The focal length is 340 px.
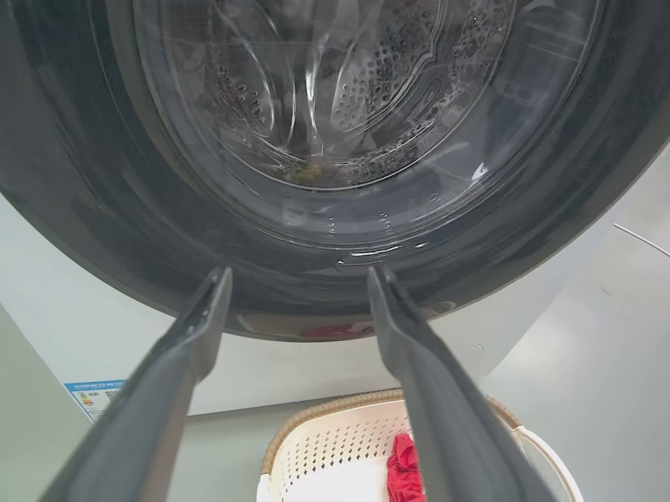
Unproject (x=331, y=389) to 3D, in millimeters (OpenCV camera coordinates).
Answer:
(-5, 188, 454)

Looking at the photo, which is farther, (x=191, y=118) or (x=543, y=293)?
(x=543, y=293)

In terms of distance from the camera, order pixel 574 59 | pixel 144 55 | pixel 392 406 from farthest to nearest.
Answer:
pixel 392 406 → pixel 574 59 → pixel 144 55

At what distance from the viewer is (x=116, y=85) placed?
0.605 feet

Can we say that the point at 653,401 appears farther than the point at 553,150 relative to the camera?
Yes

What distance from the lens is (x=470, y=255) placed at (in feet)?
1.084

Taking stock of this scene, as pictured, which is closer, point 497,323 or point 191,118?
point 191,118

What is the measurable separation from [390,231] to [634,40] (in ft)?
0.711

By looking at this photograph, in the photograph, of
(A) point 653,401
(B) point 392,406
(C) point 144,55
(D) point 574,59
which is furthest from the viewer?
(A) point 653,401

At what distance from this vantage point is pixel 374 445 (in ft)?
1.400

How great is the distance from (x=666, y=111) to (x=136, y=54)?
380mm

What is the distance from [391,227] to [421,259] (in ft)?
0.131

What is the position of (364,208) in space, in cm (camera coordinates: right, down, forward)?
(2.7, -3.9, 32.3)

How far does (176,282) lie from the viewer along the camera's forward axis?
254mm

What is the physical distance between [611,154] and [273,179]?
279 millimetres

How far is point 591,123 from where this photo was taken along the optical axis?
0.951 ft

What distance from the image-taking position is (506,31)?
0.278 m

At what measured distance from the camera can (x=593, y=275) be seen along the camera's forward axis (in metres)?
0.976

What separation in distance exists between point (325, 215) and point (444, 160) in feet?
0.401

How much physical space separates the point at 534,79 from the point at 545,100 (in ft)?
0.063

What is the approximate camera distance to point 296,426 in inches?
13.56

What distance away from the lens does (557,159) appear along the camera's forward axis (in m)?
0.307

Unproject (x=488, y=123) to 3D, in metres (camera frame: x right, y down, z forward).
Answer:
(0.133, -0.111, 0.316)
